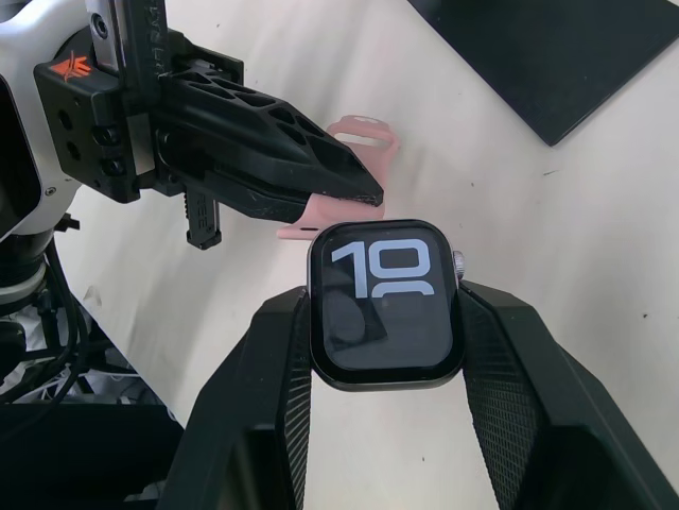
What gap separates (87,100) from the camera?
11.3 centimetres

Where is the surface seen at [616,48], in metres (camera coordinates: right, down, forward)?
(0.099, -0.073, 0.147)

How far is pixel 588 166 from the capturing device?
5.82 inches

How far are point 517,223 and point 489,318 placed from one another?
0.09 meters

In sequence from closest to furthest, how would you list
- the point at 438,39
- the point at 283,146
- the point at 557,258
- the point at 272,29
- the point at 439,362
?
the point at 439,362 < the point at 283,146 < the point at 557,258 < the point at 438,39 < the point at 272,29

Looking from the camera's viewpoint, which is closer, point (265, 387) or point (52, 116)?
point (265, 387)

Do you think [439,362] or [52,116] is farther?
[52,116]

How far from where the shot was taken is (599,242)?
0.464 feet

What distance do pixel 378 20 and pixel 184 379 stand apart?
24.7 centimetres

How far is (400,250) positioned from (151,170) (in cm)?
9.2

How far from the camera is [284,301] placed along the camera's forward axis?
9.0 centimetres

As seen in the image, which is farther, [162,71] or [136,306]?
[136,306]

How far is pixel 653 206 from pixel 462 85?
0.301 feet

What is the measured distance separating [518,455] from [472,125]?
14.6cm

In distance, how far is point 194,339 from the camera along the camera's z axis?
274mm

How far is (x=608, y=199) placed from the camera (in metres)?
0.14

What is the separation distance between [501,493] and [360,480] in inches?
4.70

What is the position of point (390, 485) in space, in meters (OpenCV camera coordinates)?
(0.021, 0.094, 0.169)

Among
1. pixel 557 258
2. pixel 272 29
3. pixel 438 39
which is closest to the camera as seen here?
pixel 557 258

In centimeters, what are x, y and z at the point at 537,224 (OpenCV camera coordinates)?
(7.4, -1.1, 15.5)

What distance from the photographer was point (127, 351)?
1.063 ft

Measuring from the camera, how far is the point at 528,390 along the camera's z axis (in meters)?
0.06

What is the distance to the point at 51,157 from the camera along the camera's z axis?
0.463ft
